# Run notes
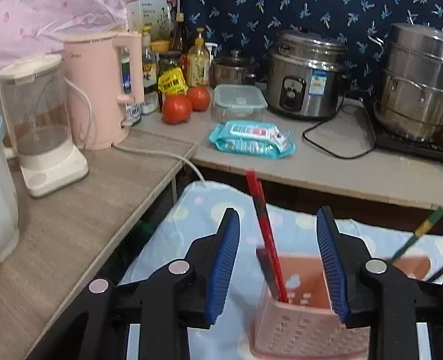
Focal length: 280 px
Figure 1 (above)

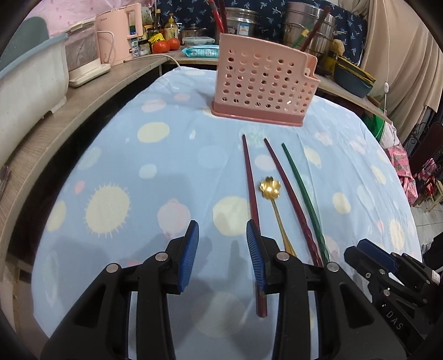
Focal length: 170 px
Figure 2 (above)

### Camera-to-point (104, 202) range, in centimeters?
16.7 centimeters

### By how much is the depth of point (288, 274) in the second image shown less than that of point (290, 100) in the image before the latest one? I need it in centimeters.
71.9 centimeters

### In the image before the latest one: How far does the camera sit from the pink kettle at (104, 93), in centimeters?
53.2 centimeters

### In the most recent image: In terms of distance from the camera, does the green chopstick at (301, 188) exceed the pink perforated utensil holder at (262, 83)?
no

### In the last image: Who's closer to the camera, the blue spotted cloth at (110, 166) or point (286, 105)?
the blue spotted cloth at (110, 166)

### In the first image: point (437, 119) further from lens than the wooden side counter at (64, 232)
yes

